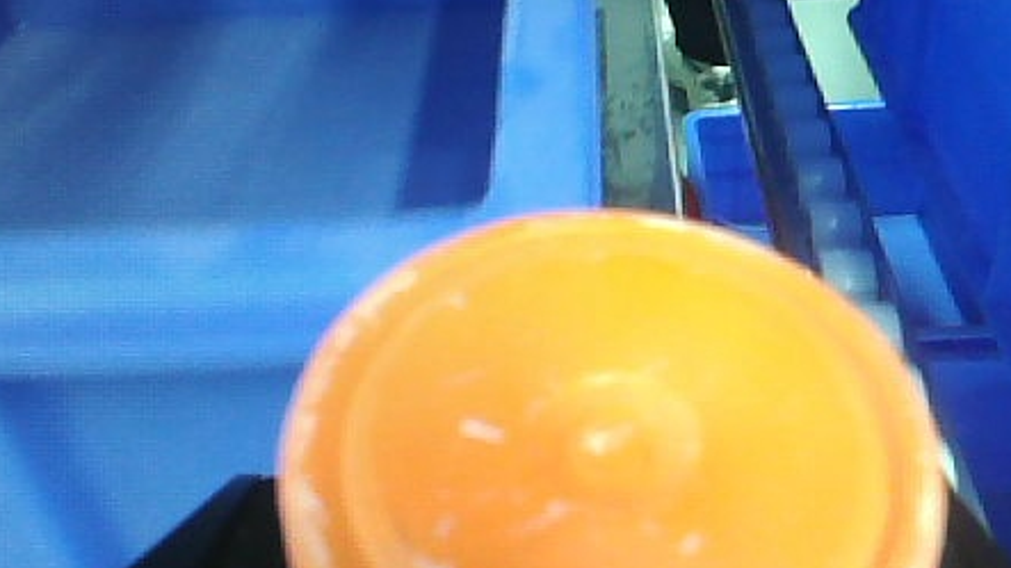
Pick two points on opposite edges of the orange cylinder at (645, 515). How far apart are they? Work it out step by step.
Real span ≈ 4.7 cm
Opposite edges: (281, 515), (948, 515)
Span in pixels = 948 − 281 = 667 px
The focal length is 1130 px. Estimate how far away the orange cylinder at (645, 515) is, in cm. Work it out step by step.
Depth = focal length × real span ÷ span in pixels = 1130 × 4.7 ÷ 667 = 8.0 cm
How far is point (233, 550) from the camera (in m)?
0.092
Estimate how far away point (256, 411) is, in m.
0.189
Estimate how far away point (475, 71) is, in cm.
55.3
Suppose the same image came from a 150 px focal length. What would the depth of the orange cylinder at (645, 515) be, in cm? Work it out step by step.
Depth = focal length × real span ÷ span in pixels = 150 × 4.7 ÷ 667 = 1.1 cm
